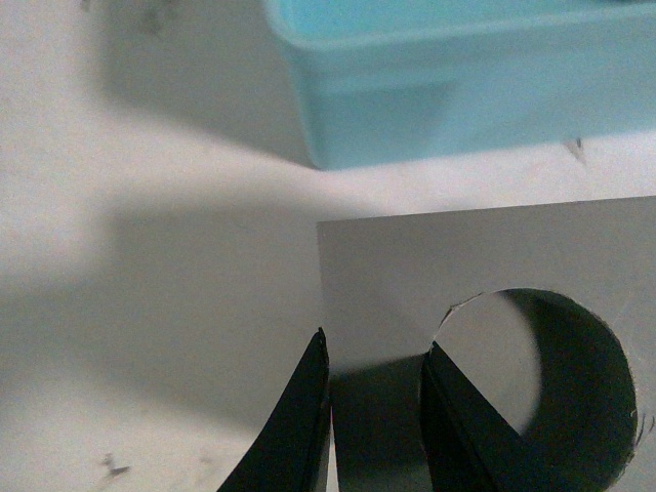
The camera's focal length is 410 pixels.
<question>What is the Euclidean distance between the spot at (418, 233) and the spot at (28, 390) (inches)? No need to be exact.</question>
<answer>8</answer>
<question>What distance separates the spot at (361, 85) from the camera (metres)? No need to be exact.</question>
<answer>0.13</answer>
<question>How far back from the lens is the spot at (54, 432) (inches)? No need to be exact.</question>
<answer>7</answer>
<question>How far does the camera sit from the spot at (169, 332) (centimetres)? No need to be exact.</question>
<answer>20</answer>
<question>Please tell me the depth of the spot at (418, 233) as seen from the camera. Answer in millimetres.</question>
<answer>94</answer>
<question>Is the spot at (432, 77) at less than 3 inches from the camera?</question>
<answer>No</answer>
